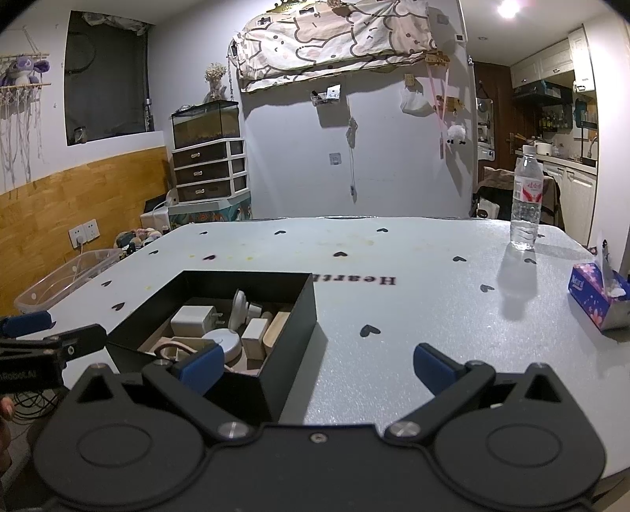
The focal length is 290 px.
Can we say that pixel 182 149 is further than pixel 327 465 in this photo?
Yes

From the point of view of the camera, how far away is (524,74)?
1968mm

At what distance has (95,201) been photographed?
105.2 centimetres

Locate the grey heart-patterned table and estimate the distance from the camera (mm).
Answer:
(394,315), 377 mm

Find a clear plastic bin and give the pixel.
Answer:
[67,280]

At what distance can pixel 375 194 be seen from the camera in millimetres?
1359

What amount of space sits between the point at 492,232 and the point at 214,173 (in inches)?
46.80

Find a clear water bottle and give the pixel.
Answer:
(526, 201)

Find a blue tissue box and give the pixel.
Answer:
(599, 295)

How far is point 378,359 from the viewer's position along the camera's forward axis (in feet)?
1.00

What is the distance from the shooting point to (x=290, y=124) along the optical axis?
4.278 ft

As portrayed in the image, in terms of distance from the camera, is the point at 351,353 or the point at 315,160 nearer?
the point at 351,353

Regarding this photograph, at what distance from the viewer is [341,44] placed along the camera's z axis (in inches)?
40.76

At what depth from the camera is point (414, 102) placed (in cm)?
111.3

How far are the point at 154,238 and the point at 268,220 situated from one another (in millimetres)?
725

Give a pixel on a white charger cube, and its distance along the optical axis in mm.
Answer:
(193,321), 344 mm

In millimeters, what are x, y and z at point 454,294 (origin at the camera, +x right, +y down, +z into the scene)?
(199, 32, 405)

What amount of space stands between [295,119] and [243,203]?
1.653 feet

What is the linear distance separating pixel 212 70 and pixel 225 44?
8.14 inches

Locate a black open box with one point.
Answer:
[295,312]

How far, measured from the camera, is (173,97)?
1321mm

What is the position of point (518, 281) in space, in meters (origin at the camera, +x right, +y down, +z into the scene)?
(0.334, 0.014, 0.416)

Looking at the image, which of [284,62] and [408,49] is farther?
[284,62]
